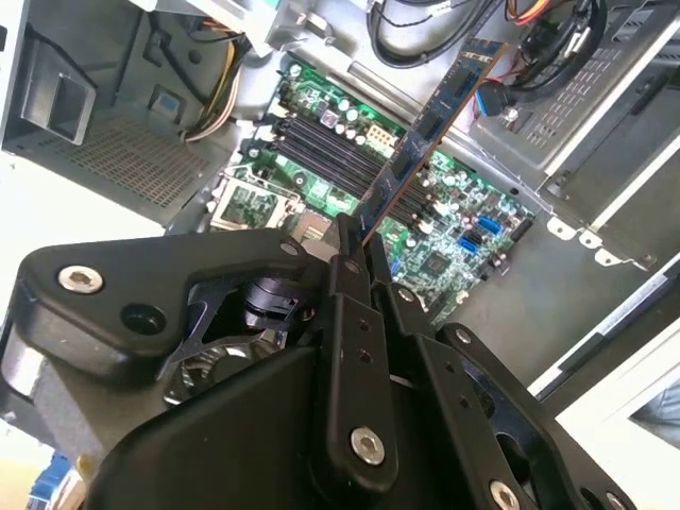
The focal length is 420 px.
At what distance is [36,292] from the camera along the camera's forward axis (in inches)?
2.48

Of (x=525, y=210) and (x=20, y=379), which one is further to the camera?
(x=525, y=210)

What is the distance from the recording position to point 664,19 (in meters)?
0.187

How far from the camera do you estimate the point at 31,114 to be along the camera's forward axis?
193 mm

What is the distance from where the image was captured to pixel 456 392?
0.272ft

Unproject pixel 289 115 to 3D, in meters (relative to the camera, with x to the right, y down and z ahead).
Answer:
(-0.038, -0.107, 0.322)

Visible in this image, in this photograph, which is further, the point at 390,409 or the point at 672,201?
the point at 672,201

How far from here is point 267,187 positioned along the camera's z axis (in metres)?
0.354

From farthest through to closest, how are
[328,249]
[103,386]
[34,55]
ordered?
[34,55]
[328,249]
[103,386]

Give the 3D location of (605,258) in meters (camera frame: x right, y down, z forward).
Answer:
(0.144, 0.002, 0.226)

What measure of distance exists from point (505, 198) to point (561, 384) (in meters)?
0.168

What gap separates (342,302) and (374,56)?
280 millimetres

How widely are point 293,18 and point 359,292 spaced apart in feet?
0.615

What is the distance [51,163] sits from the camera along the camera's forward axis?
0.698 feet

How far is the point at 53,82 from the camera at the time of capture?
7.39 inches

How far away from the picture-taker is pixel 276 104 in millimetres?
315

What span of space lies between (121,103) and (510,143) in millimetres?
288

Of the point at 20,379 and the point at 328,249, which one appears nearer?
the point at 20,379

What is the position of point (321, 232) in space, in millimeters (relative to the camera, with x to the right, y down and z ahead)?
(-16, -20, 378)

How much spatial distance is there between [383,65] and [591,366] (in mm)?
255

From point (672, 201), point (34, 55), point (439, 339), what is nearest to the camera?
point (439, 339)

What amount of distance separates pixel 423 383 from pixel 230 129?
0.309m

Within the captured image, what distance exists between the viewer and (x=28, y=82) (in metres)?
0.186
